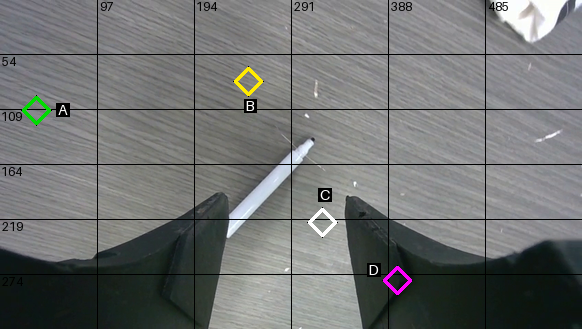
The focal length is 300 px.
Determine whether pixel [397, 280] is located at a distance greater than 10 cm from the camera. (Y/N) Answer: N
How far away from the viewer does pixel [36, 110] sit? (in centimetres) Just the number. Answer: 15.9
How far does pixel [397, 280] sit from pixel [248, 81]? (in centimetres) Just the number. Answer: 13.9
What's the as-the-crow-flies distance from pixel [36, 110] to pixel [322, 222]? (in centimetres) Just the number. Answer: 17.7
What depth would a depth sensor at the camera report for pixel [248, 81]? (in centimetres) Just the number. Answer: 17.7
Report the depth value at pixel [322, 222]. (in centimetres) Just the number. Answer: 19.8
